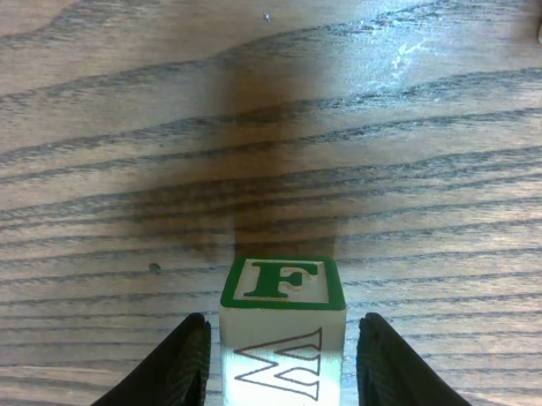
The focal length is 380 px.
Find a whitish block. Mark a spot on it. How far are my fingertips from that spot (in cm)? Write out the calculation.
Where the fingertips would meet: at (274, 334), depth ≈ 9.5 cm
Whitish block: at (283, 303), depth ≈ 8.1 cm
Forward = object depth - fingertip depth = 8.1 - 9.5 = -1.4 cm
Right of the fingertips ≈ 0.2 cm
Down from the fingertips ≈ -1.2 cm
Total distance = sqrt(forward^2 + right^2 + down^2) = sqrt((-1.4)^2 + 0.2^2 + (-1.2)^2) = 1.9 cm
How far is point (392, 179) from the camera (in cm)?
10.6
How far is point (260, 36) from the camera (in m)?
0.096
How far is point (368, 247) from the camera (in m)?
0.111
